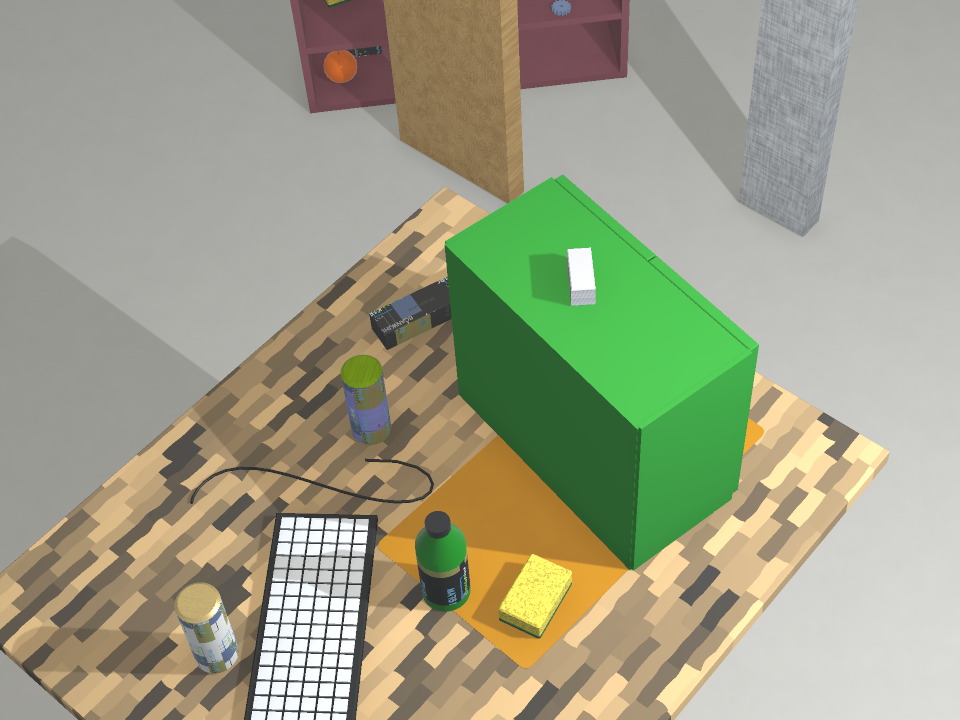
Q1. Which has the lower depth value, the bottle near (442, 563) or the spot at pixel (201, 383)?
(A) the spot at pixel (201, 383)
(B) the bottle near (442, 563)
A1. B

Q2. please estimate depth for the block near (581, 276)
(A) 1.84 meters
(B) 0.89 meters
(C) 3.80 meters
(D) 0.43 meters
A2. A

Q3. At what distance from the camera does the spot at pixel (291, 531) appear?
(A) 1.17 meters
(B) 0.68 meters
(C) 2.02 meters
A3. C

Q4. Give me the range from the camera to the sponge near (535, 596).
(A) 0.95 meters
(B) 1.93 meters
A4. B

Q5. How far off is the bottle near (442, 563) from the sponge near (535, 596)?
(A) 0.42 meters
(B) 0.29 meters
(C) 0.14 meters
(D) 0.20 meters
A5. C

